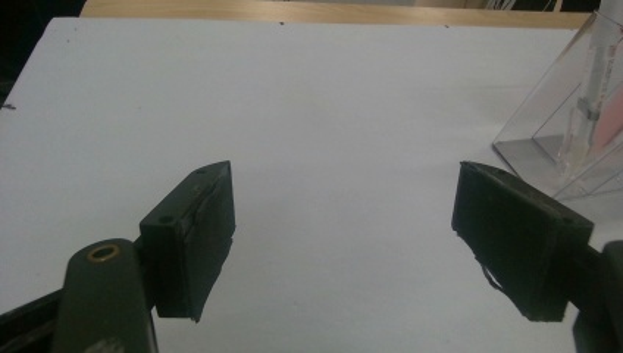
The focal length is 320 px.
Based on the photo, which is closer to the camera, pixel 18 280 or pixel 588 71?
pixel 18 280

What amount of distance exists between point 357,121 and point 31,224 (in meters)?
0.206

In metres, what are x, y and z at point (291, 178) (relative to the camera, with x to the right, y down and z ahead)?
(-0.012, 0.001, 0.200)

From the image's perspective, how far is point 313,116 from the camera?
24.1cm

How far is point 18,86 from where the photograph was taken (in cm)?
21.9

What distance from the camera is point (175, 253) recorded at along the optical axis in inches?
2.57

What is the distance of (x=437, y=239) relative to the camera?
18.5 centimetres

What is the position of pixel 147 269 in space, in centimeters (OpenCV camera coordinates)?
(-3.4, 2.0, 6.7)

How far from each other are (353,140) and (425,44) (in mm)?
188

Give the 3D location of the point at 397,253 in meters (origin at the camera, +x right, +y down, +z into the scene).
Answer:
(0.047, 0.042, 0.176)

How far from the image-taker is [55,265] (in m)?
0.147

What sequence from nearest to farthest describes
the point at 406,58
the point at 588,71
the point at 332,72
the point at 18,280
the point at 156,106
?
the point at 18,280 → the point at 588,71 → the point at 156,106 → the point at 332,72 → the point at 406,58

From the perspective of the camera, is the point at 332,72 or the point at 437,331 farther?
the point at 332,72

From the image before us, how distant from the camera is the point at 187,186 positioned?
0.080m

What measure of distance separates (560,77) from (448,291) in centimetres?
14.7

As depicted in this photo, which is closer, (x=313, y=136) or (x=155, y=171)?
(x=155, y=171)

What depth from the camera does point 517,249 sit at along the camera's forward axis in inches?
3.03

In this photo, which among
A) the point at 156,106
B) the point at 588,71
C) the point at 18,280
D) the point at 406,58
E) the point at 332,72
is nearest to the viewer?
the point at 18,280

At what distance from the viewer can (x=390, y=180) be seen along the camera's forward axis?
210 mm

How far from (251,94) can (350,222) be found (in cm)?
13.0

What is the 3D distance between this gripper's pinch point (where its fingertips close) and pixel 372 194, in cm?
9.3

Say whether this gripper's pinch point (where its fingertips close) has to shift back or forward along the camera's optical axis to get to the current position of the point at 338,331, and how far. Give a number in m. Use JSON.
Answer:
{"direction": "forward", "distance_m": 0.034}

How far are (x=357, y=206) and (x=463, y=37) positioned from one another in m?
0.294

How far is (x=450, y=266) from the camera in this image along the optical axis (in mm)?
175

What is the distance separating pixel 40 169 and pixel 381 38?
1.025 feet

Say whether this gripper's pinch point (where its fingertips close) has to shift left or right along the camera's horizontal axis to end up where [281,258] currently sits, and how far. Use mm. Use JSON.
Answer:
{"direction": "left", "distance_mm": 25}

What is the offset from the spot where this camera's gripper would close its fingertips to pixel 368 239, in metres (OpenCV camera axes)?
(0.022, 0.033, 0.068)
